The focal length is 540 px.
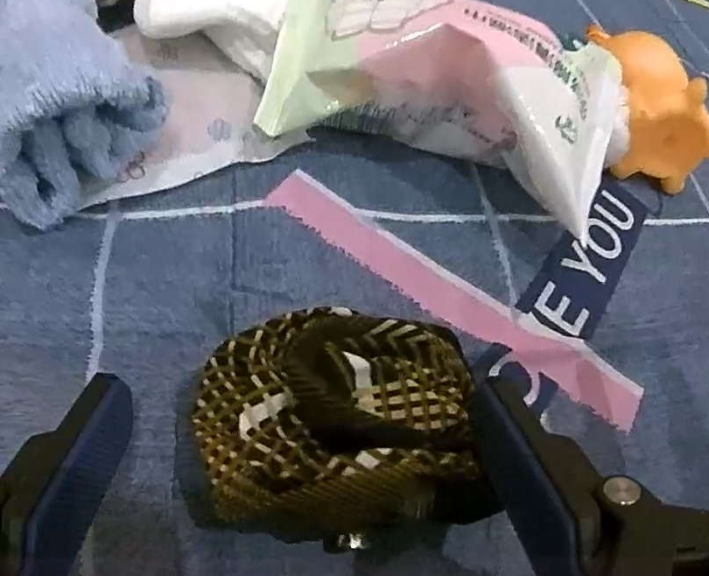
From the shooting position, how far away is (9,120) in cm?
10.5

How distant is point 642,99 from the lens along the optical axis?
0.600 feet

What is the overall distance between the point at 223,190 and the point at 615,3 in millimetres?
315

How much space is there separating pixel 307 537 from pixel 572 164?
0.424 ft

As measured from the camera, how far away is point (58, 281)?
135 mm

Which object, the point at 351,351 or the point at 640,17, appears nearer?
the point at 351,351

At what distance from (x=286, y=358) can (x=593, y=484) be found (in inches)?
2.65

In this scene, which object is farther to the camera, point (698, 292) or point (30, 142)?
point (698, 292)

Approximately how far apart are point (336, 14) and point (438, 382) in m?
0.120

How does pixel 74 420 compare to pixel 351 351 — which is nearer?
pixel 74 420

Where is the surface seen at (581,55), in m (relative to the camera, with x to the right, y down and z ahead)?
(0.084, -0.080, 0.168)

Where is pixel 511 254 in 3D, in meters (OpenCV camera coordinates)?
(0.053, -0.010, 0.174)

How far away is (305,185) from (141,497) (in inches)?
4.16

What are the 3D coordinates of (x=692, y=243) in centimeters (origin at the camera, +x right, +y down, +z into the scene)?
(14.5, -1.5, 19.7)

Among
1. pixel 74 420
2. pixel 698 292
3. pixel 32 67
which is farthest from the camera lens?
pixel 698 292

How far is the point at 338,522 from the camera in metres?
0.105

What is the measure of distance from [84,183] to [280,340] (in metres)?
0.082

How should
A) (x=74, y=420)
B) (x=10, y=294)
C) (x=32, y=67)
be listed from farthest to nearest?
(x=10, y=294) > (x=32, y=67) > (x=74, y=420)

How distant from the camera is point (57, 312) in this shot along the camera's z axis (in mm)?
131

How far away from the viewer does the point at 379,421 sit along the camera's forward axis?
10.9cm

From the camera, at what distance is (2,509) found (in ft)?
0.211

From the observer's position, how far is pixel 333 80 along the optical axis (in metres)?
0.153

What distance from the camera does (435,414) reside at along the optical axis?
0.370 feet
